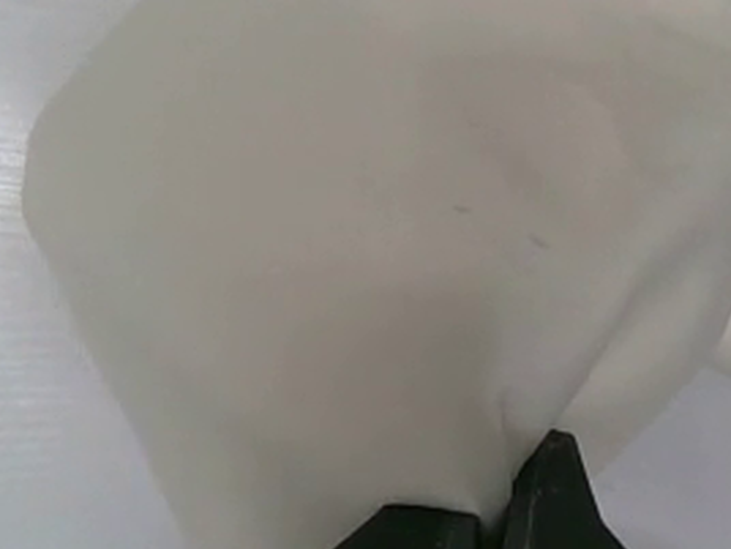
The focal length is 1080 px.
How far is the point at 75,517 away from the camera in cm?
33.8

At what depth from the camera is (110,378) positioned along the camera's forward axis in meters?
0.324

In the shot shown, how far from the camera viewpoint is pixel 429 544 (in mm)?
98

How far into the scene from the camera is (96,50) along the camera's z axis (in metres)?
0.324

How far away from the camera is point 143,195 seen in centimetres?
29.2

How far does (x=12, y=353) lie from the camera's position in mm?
329

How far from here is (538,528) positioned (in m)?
0.101

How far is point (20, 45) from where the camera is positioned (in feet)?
1.051

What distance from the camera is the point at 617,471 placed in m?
0.385
